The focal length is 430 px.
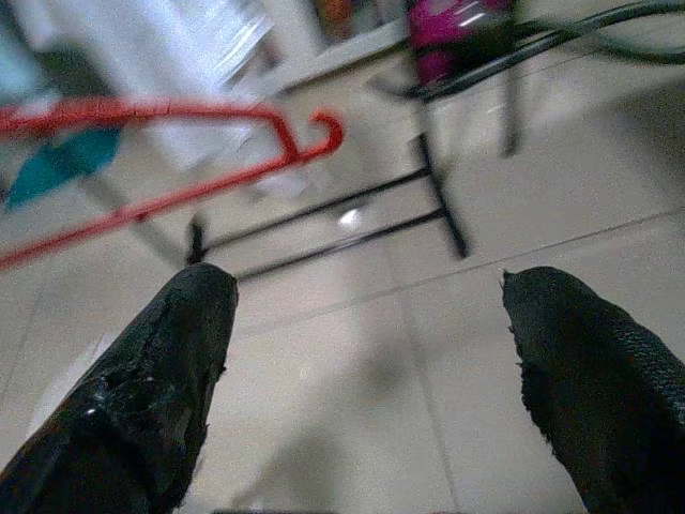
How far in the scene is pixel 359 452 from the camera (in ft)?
2.605

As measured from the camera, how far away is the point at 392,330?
0.885 meters

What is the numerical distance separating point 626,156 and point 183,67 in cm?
89.6

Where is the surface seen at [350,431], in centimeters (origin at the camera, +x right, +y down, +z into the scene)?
(2.0, 33.2, 81.5)

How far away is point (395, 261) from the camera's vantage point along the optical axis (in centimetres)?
96.2

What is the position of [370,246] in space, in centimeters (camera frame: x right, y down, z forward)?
(7.1, -1.9, 100.3)

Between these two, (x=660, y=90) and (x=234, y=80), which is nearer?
(x=234, y=80)

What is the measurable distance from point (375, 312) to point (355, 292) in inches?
2.61

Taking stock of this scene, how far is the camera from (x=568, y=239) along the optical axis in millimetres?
870

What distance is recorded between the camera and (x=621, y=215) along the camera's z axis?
2.844 feet

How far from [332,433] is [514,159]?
2.386 ft

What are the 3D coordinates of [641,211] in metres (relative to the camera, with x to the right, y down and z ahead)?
(0.607, -0.088, 0.862)

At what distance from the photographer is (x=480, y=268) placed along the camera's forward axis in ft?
2.929

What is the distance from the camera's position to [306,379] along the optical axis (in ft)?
2.915

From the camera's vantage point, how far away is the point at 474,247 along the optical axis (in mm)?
918

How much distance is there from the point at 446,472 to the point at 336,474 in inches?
7.79

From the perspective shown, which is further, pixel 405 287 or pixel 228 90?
pixel 405 287

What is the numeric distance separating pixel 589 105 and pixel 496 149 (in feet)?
0.780

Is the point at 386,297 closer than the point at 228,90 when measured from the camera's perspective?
No

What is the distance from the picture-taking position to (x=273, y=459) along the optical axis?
83.0 centimetres

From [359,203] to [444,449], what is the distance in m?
0.592
